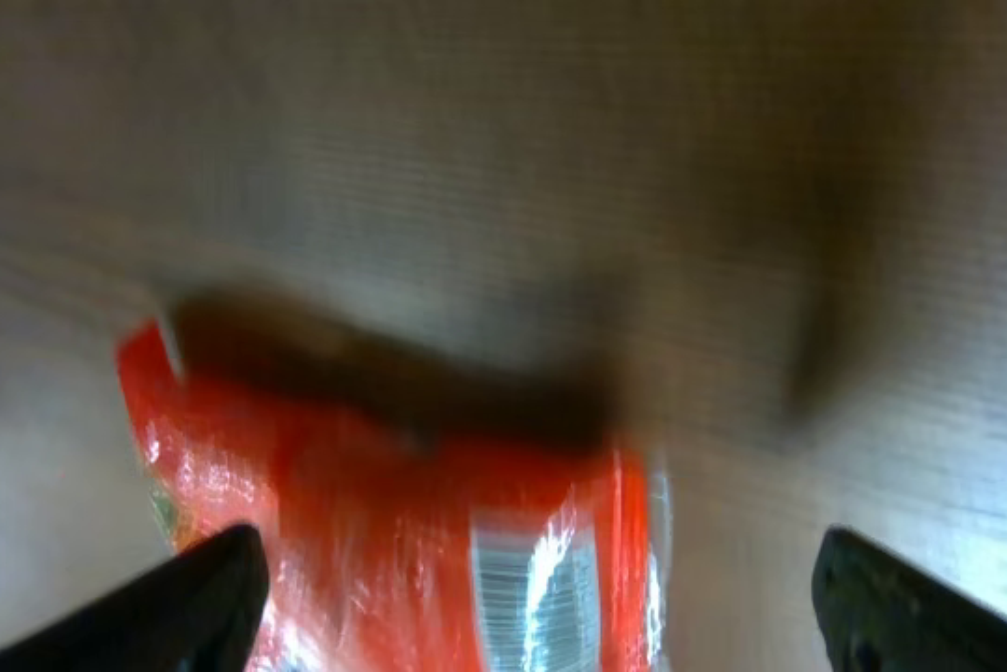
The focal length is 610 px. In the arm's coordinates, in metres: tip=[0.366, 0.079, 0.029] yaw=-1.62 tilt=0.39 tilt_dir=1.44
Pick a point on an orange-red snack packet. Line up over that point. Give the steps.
Orange-red snack packet: pixel (461, 560)
Going straight down, the gripper lands at: (606, 435)
Gap right in the picture ≈ -0.024 m
Gap up in the picture ≈ -0.024 m
Picture right, in the arm's axes = (cos(yaw), sin(yaw)) = (cos(-1.62), sin(-1.62)) = (-0.049, -0.999)
Picture up, in the arm's axes = (-sin(yaw), cos(yaw)) = (0.999, -0.049)
Move = gap right × picture right + gap up × picture up = -0.024 × (-0.049, -0.999) + (-0.024) × (0.999, -0.049) = (-0.023, 0.025) m
Goal = tip + move = (0.366, 0.079) + (-0.023, 0.025) = (0.343, 0.104) m
Distance to move = √((-0.023)² + 0.025²) = 0.034 m
Lined up before moving (within 0.02 m)? 0.034 ≥ 0.02, so no
